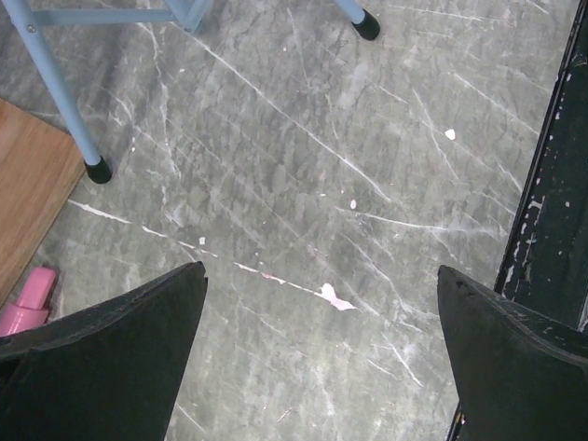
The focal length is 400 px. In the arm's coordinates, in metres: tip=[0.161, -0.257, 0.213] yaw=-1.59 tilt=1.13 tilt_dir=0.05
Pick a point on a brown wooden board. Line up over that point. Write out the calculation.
Brown wooden board: at (11, 158)
Where the gripper would land: (358, 301)
Gap right in the picture: about -0.348 m
Gap up in the picture: about 0.136 m
Picture right, in the arm's axes = (cos(yaw), sin(yaw)) = (cos(-1.59), sin(-1.59)) = (-0.019, -1.000)
Picture up, in the arm's axes = (-sin(yaw), cos(yaw)) = (1.000, -0.019)
Move = gap right * picture right + gap up * picture up = -0.348 * (-0.019, -1.000) + 0.136 * (1.000, -0.019) = (0.143, 0.345) m
Target = tip + move = (0.161, -0.257) + (0.143, 0.345) = (0.304, 0.088) m
Length of the move = sqrt(0.143^2 + 0.345^2) = 0.373 m
Lined up already (within 0.02 m)? 0.373 >= 0.02, so no
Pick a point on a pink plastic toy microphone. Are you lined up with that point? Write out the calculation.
Pink plastic toy microphone: at (24, 314)
Where the gripper would land: (358, 301)
Gap right in the picture: about -0.293 m
Gap up in the picture: about -0.016 m
Picture right, in the arm's axes = (cos(yaw), sin(yaw)) = (cos(-1.59), sin(-1.59)) = (-0.019, -1.000)
Picture up, in the arm's axes = (-sin(yaw), cos(yaw)) = (1.000, -0.019)
Move = gap right * picture right + gap up * picture up = -0.293 * (-0.019, -1.000) + (-0.016) * (1.000, -0.019) = (-0.010, 0.293) m
Target = tip + move = (0.161, -0.257) + (-0.010, 0.293) = (0.151, 0.036) m
Length of the move = sqrt((-0.010)^2 + 0.293^2) = 0.293 m
Lined up (within 0.02 m)? 0.293 >= 0.02, so no
